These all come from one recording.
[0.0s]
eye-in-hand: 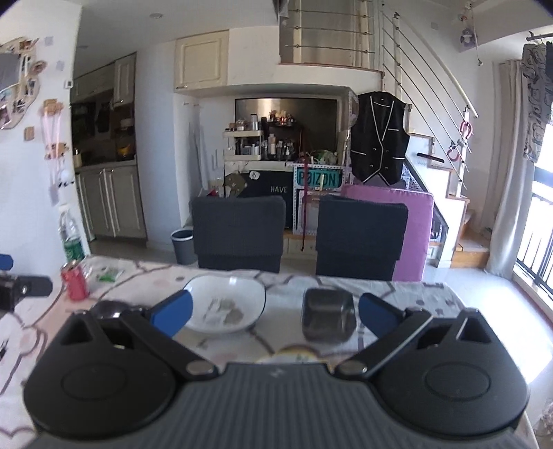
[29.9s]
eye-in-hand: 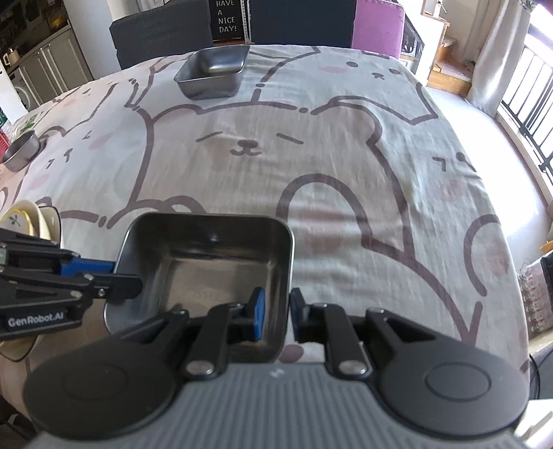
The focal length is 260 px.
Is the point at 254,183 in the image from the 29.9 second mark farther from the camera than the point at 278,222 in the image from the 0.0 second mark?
no
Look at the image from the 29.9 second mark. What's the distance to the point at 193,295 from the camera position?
0.19 metres
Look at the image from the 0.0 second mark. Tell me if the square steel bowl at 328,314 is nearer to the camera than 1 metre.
yes
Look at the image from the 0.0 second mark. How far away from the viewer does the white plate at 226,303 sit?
0.58 metres
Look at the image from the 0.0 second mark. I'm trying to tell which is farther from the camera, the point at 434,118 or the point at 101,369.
the point at 434,118
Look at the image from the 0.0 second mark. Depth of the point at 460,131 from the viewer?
1.66 metres
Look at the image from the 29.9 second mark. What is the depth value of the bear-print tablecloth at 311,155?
0.28 metres
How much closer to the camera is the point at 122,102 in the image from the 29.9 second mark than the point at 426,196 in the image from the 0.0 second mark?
1.36 metres
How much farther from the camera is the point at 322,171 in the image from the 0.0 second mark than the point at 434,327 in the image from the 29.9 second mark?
1.83 metres
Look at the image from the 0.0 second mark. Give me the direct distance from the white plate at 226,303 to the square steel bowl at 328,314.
0.24 metres
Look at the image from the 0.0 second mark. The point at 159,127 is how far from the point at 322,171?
1.49 metres
